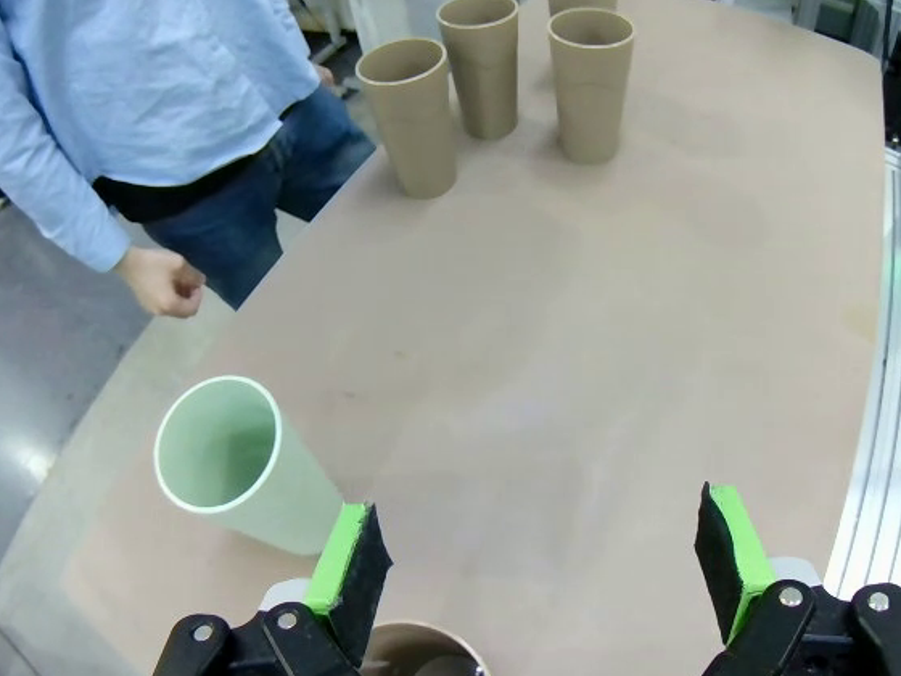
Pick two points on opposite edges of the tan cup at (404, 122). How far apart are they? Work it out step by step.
Physical size ≈ 7.5 cm
Edge pixels: (378, 132), (449, 106)
Size in the image = √((449 - 378)² + (132 - 106)²) = 76 px
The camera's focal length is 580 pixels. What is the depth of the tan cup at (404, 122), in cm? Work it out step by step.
Depth = focal length × physical size / size in the image = 580 × 7.5 / 76 = 57.2 cm
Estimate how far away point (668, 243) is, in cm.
56.6
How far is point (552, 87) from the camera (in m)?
0.729
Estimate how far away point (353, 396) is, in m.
0.506
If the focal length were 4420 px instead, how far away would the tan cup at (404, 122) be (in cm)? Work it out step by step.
Depth = focal length × physical size / size in the image = 4420 × 7.5 / 76 = 436.2 cm
